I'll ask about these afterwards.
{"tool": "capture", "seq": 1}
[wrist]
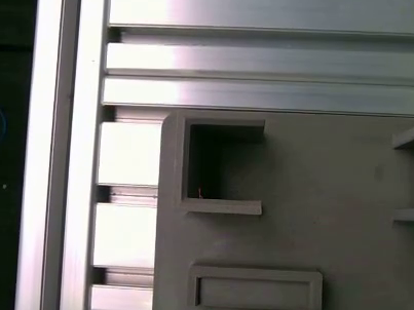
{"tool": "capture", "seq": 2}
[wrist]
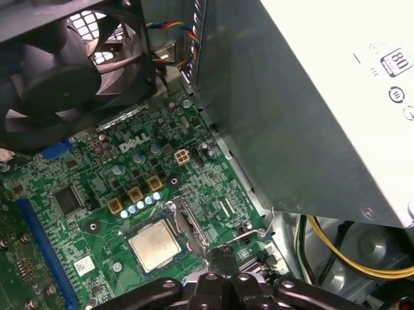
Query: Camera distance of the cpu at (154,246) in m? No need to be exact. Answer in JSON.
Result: {"answer_m": 0.20}
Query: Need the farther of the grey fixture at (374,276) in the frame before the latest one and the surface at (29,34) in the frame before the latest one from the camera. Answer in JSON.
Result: {"answer": "surface at (29,34) in the frame before the latest one"}
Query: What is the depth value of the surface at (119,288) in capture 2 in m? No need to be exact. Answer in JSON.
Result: {"answer_m": 0.20}
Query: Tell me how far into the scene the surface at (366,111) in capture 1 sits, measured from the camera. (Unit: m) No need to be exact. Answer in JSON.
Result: {"answer_m": 0.19}
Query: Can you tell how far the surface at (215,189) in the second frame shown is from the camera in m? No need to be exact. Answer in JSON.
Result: {"answer_m": 0.22}
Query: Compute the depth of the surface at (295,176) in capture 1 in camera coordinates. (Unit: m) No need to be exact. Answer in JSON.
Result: {"answer_m": 0.19}
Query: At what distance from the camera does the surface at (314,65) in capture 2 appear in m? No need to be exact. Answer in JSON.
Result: {"answer_m": 0.09}
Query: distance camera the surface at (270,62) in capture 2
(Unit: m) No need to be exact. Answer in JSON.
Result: {"answer_m": 0.11}
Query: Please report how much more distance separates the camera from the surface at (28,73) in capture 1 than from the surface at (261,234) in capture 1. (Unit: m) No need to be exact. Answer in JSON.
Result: {"answer_m": 0.96}
